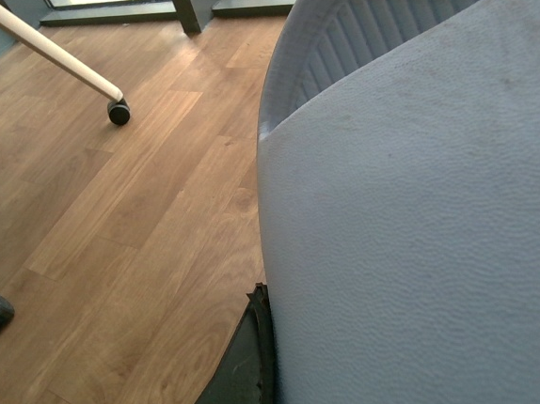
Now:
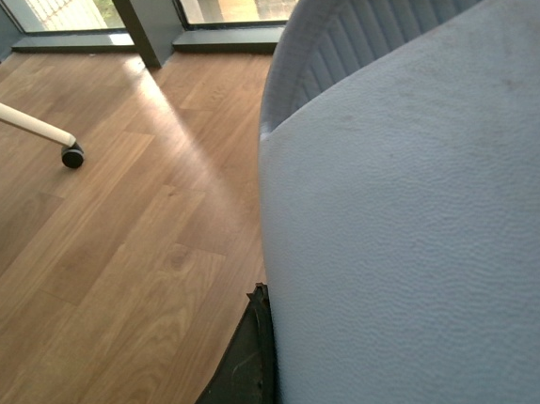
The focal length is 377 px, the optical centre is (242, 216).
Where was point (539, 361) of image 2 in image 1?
on the gripper
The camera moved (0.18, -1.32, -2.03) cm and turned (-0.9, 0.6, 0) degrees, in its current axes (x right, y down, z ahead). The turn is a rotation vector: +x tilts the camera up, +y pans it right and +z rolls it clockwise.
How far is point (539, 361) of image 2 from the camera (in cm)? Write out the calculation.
Match in image 1: it moves with the camera, so can't triangulate
Estimated depth ≈ 5.6 cm
